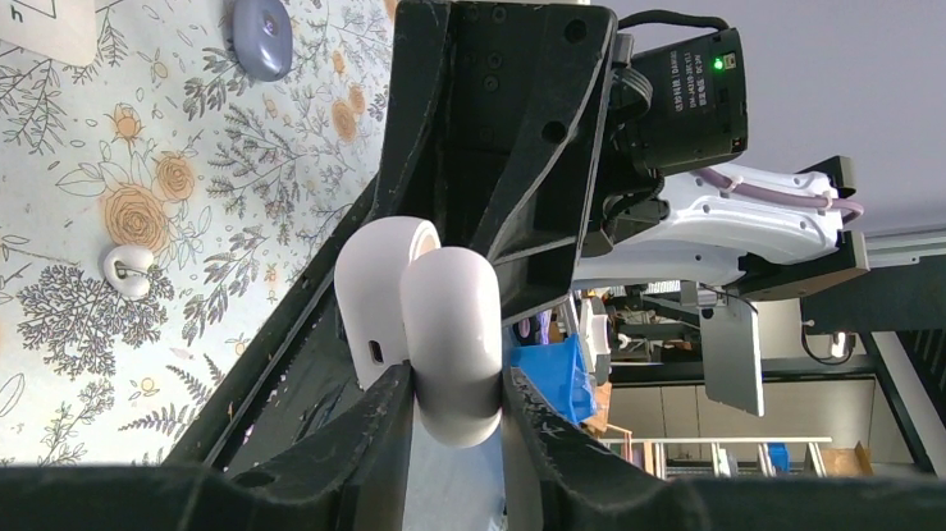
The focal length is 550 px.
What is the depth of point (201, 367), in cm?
33.6
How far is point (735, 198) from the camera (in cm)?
37.8
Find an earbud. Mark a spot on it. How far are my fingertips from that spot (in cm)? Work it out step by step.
Where the fingertips would meet: pixel (453, 377), depth ≈ 14.9 cm
Earbud: pixel (129, 260), depth ≈ 29.2 cm
Forward = object depth - fingertip depth = 29.2 - 14.9 = 14.3 cm
Right of the fingertips ≈ -17.5 cm
Down from the fingertips ≈ -4.4 cm
Distance = √(forward² + right² + down²) = √(14.3² + (-17.5)² + (-4.4)²) = 23.0 cm
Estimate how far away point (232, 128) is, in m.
0.380
